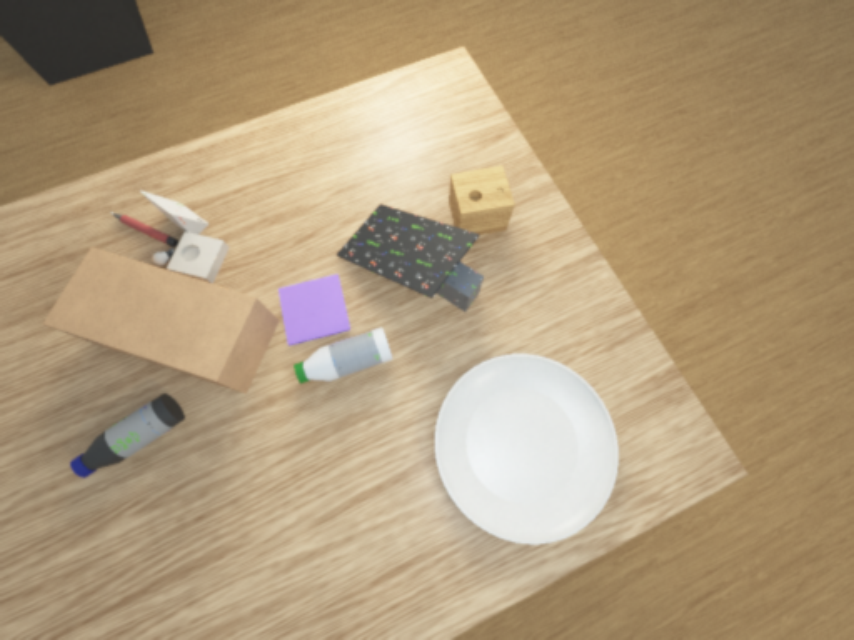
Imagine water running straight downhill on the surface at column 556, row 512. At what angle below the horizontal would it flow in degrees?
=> 22 deg
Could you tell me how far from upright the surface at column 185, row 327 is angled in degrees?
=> 90 deg
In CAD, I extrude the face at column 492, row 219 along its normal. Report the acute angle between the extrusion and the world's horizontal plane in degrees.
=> 0 deg
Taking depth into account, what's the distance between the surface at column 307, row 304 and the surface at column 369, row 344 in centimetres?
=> 13.7 centimetres
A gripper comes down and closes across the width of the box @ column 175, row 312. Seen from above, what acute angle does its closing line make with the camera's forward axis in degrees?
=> 18 deg
